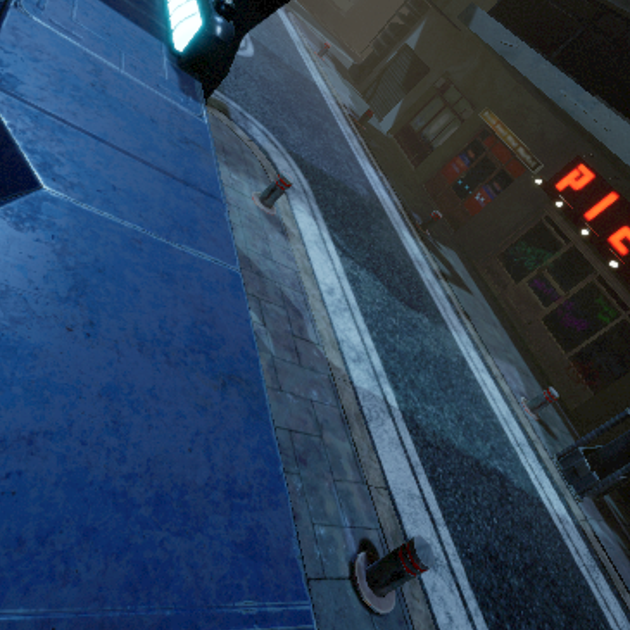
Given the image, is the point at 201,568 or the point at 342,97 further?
the point at 342,97

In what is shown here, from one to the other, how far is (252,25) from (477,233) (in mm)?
10190

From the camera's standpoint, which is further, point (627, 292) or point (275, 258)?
point (627, 292)

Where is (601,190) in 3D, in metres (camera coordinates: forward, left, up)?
(11.91, -6.41, 2.84)

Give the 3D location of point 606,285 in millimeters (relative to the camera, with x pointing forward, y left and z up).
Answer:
(12016, -6390, 734)

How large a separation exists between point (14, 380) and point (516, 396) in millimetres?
9893

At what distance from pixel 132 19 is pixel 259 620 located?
3.56 metres

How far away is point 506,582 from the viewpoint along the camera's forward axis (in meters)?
6.37

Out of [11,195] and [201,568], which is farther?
[11,195]

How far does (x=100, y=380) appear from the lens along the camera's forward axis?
64.7 inches

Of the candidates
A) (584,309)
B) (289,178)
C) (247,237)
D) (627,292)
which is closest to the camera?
(247,237)

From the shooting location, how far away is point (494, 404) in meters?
9.36

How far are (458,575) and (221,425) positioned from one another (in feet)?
15.8

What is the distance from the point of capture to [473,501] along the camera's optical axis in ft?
22.8

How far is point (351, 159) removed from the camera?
43.0 feet

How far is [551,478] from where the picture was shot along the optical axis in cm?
910

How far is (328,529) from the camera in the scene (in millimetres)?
4979

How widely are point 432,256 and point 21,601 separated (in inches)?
465

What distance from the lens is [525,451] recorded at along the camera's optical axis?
29.6 feet

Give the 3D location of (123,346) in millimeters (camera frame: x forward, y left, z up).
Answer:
(1775, 596, -79)

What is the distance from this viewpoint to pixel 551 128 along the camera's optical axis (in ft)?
44.3

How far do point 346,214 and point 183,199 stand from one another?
7.92m

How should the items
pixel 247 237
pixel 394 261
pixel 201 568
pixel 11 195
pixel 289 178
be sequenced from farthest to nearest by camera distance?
pixel 394 261 → pixel 289 178 → pixel 247 237 → pixel 11 195 → pixel 201 568
